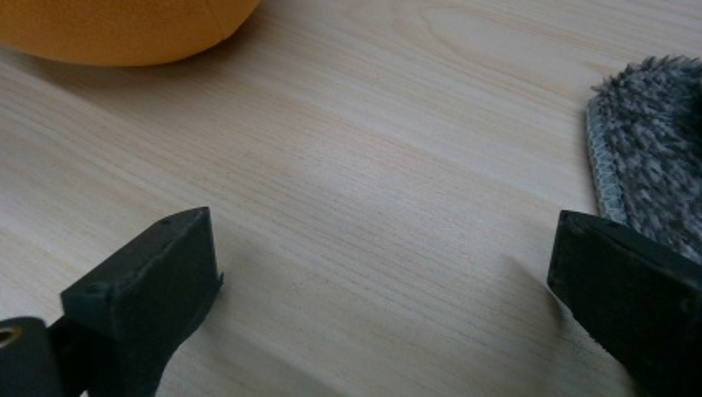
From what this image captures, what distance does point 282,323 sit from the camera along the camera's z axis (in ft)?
0.313

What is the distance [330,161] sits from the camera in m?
0.119

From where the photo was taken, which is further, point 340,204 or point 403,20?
point 403,20

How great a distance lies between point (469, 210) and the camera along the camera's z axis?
112 millimetres

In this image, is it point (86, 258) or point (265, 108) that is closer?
point (86, 258)

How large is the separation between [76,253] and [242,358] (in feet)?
0.189

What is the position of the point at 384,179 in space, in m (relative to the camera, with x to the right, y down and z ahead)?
(0.011, -0.006, 0.116)

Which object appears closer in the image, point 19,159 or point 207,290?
point 207,290

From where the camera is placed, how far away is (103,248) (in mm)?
103

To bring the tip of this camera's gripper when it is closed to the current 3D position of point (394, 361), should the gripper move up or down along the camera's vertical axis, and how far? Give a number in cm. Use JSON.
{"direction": "down", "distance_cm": 3.3}

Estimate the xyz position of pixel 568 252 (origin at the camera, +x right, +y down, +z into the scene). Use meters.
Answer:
(0.050, 0.012, 0.082)

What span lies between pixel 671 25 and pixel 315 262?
18.4cm

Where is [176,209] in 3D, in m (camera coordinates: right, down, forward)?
(-0.053, 0.003, 0.110)

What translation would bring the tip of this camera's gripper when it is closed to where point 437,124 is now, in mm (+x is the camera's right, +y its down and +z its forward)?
(22, -35, 15)

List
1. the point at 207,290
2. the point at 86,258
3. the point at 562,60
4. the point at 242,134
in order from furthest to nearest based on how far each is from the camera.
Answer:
the point at 562,60 > the point at 242,134 > the point at 86,258 > the point at 207,290

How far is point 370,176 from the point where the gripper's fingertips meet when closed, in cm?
1.7

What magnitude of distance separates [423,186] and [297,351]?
0.202 feet

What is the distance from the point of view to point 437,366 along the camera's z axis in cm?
9.1

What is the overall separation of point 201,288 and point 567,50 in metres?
0.162

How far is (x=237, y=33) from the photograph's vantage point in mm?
146

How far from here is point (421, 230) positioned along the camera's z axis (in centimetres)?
10.8

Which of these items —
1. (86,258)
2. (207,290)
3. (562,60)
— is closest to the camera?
(207,290)

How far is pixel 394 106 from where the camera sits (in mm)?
130

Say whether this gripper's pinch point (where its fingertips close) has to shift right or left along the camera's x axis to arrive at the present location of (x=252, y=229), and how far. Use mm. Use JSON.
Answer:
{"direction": "left", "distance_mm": 38}

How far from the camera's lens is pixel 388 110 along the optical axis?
12.9cm

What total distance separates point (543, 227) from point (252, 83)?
0.112m

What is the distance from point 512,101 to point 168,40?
0.117 metres
